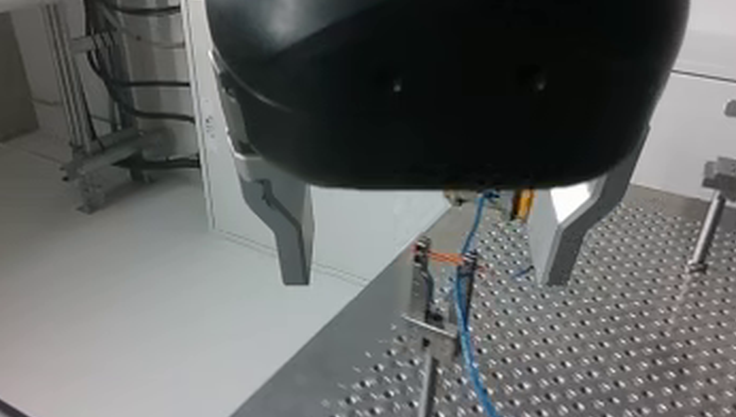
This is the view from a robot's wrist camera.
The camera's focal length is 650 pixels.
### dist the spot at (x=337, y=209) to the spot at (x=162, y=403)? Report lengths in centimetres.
62.8

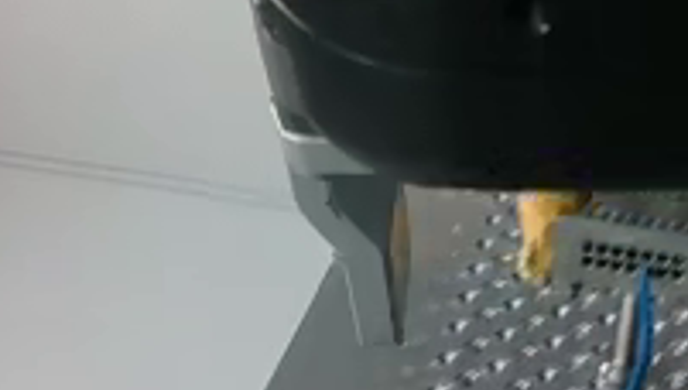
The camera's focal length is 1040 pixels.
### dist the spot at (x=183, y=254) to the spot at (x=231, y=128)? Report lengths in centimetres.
20.9

